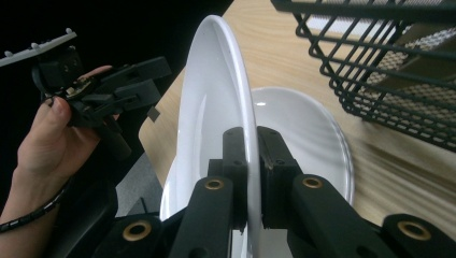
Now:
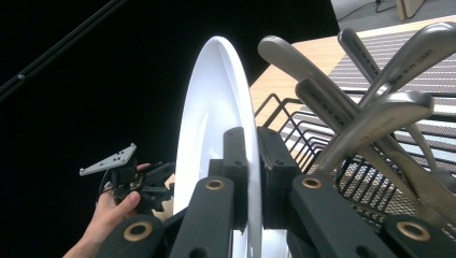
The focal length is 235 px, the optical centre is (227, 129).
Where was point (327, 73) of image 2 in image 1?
out of view
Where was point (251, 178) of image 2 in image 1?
moved
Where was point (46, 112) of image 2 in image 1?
[15, 29]
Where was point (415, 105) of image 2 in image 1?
moved
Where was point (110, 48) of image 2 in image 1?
out of view
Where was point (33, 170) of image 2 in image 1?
[25, 100]
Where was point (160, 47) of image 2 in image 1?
out of view
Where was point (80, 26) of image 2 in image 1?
out of view
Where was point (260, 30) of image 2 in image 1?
out of view
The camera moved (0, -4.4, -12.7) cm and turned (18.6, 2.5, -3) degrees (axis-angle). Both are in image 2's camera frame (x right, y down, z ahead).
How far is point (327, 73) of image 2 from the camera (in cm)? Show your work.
Match in image 1: out of view, so can't triangulate
Depth by eye: about 47.6 cm
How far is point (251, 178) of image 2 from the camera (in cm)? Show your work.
Match in image 1: it moved, so can't triangulate
Depth by eye: about 7.6 cm
